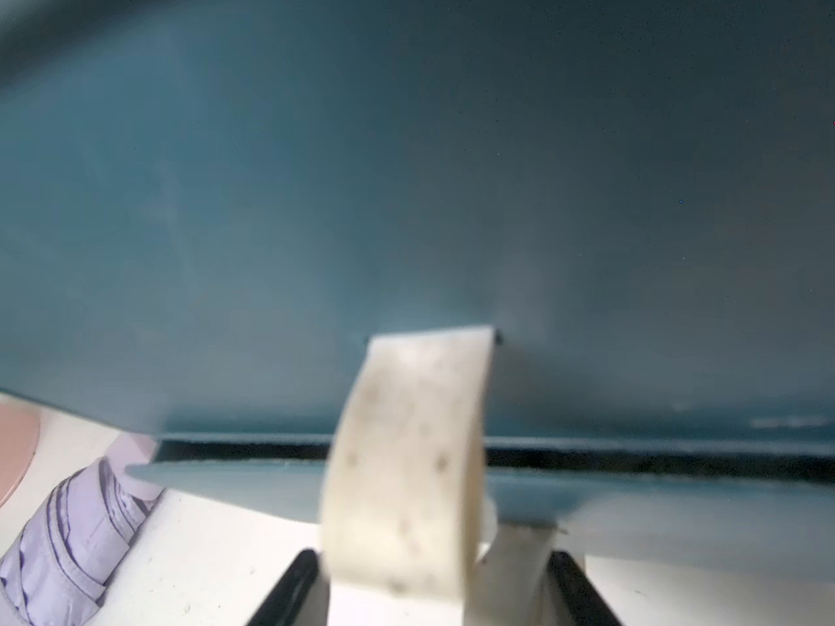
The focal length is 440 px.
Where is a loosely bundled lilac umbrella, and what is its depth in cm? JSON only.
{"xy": [39, 594], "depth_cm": 25.9}
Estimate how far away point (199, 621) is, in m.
0.242
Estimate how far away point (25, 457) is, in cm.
36.1
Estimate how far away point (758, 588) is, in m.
0.163
